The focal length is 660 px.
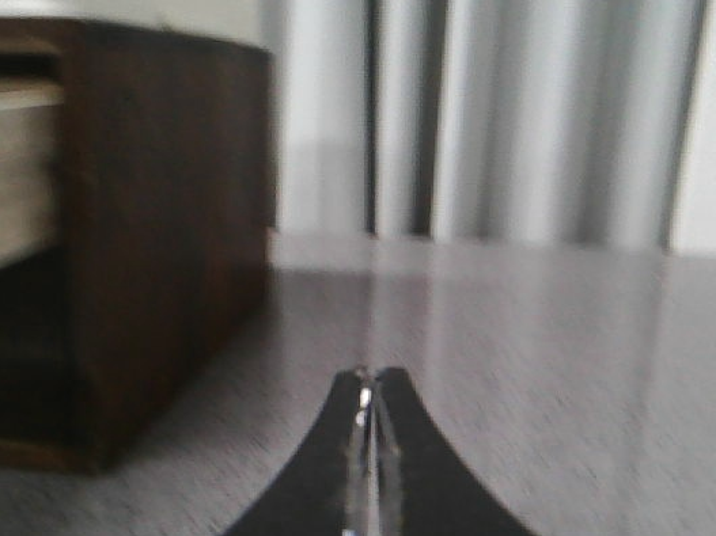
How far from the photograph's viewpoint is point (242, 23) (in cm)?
45.4

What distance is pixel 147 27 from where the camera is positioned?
318 millimetres

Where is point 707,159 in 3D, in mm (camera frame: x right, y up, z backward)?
(374, 117, -705)

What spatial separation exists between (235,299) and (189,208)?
0.389 feet

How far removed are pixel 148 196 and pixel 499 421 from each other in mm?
223

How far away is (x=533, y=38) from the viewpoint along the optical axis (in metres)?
0.700

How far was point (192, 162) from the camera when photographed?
14.60 inches

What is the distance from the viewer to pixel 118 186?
302 millimetres

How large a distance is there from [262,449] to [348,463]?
27.0cm

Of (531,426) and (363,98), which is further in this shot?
(363,98)

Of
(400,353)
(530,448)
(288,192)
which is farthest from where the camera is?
(288,192)

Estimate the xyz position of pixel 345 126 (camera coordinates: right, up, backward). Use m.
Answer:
(-0.014, 0.161, -0.751)

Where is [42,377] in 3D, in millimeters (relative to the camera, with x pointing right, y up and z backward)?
(-141, -49, -306)

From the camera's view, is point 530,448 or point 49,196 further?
point 530,448

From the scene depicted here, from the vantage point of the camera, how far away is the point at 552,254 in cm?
71.3

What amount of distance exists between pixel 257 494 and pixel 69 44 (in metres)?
0.208

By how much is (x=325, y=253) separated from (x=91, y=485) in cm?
41.6

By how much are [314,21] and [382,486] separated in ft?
2.290

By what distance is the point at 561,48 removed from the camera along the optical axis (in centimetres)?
68.3

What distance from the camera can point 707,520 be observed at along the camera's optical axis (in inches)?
11.66

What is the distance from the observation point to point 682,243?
2.419 feet

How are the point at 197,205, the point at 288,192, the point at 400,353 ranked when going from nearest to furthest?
the point at 197,205
the point at 400,353
the point at 288,192

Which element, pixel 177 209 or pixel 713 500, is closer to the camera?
pixel 713 500
